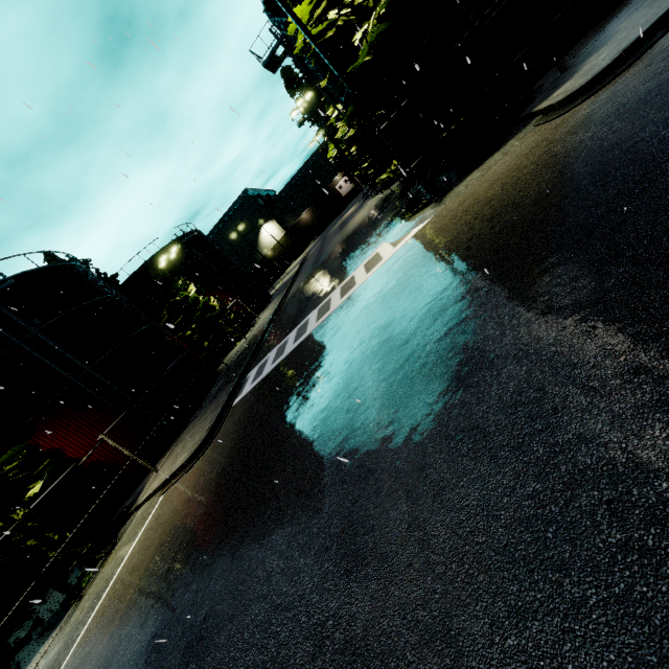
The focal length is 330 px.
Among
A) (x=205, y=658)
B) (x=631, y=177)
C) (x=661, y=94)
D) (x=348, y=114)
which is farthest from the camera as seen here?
(x=348, y=114)

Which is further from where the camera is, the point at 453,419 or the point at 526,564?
the point at 453,419

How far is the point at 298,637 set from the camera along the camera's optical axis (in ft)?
11.6

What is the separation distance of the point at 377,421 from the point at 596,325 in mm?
3059

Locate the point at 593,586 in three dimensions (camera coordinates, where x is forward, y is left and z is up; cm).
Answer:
(211, -163, -159)

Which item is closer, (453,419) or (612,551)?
(612,551)

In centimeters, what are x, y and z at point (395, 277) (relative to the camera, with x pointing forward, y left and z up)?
(975, -178, 166)

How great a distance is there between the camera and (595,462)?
2.58 m

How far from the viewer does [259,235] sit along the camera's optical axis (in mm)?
67250

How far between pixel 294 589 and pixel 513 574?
2.74m

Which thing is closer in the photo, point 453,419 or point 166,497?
point 453,419

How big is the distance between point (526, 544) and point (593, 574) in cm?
45

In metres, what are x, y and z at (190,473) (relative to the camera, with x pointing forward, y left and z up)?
(11.84, 5.09, -4.90)

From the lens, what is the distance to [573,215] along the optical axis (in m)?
5.13

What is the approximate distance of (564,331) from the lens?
145 inches

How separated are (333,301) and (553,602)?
12.1m

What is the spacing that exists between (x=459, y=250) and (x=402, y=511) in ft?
19.3

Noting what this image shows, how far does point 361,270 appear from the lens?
14102 mm

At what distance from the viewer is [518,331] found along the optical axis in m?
4.24

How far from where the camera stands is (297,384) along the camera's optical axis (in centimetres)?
970

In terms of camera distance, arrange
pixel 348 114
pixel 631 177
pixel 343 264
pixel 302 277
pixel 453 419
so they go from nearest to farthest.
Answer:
pixel 453 419, pixel 631 177, pixel 348 114, pixel 343 264, pixel 302 277

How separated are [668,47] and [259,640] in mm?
12395

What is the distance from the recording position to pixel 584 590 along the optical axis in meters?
2.13
